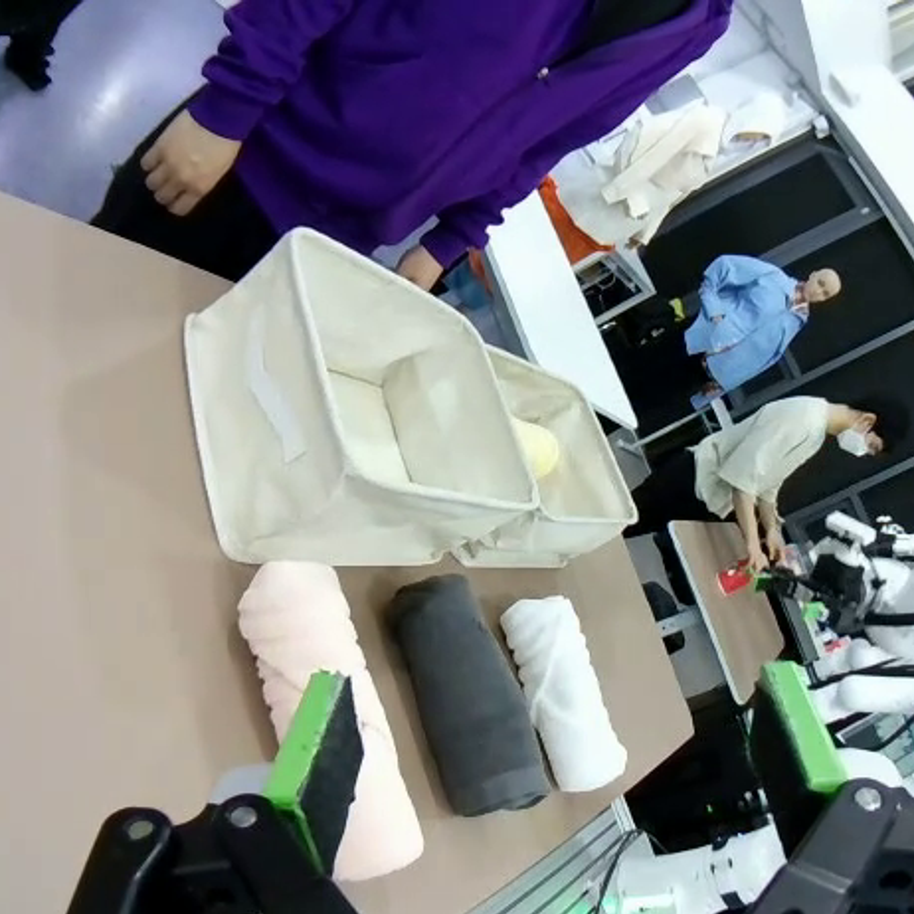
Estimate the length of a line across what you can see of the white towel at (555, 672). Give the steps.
Physical span ≈ 21.0 cm
Edge pixels: (530, 600), (597, 788)
Apparent span = √((597 − 530)² + (788 − 600)²) = 200 px
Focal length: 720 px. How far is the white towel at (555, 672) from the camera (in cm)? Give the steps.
Depth = focal length × physical span / apparent span = 720 × 21.0 / 200 = 75.6 cm
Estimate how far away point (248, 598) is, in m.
0.443
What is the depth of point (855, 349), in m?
4.075
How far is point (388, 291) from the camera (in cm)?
61.0
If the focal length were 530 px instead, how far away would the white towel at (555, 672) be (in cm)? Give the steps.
Depth = focal length × physical span / apparent span = 530 × 21.0 / 200 = 55.6 cm
